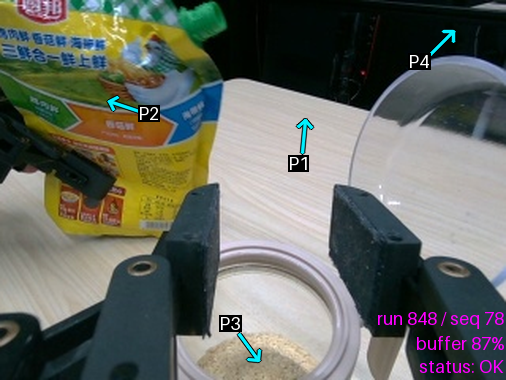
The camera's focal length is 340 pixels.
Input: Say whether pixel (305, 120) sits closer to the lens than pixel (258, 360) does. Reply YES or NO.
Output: NO.
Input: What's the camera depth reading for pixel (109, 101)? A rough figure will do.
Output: 22 cm.
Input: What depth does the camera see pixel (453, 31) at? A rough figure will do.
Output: 158 cm.
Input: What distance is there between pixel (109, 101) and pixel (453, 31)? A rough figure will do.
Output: 183 cm.
